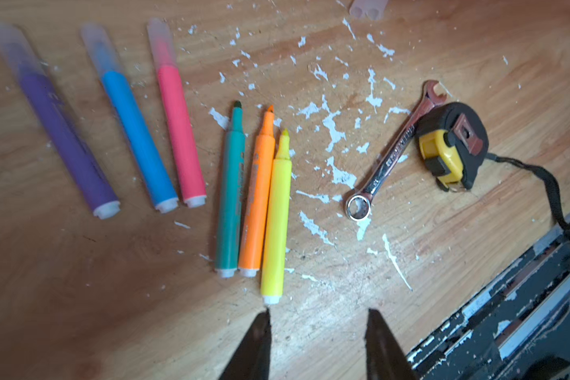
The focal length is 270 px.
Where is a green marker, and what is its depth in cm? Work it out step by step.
Location: (231, 190)
Edges: (225, 277), (237, 101)
Size in pixels = sqrt((237 - 225)^2 + (277 - 101)^2) = 176 px
Real size: about 12.3 cm
Distance = focal length * real size / size in pixels = 270 * 12.3 / 176 = 18.9 cm
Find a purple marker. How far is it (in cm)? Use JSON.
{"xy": [59, 119], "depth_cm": 17.5}
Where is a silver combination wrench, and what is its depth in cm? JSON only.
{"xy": [392, 153], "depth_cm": 24.6}
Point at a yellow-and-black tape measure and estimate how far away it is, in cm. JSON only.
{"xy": [454, 146], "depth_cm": 23.6}
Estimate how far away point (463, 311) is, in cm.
25.2
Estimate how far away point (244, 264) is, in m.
0.19
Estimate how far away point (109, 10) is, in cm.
20.7
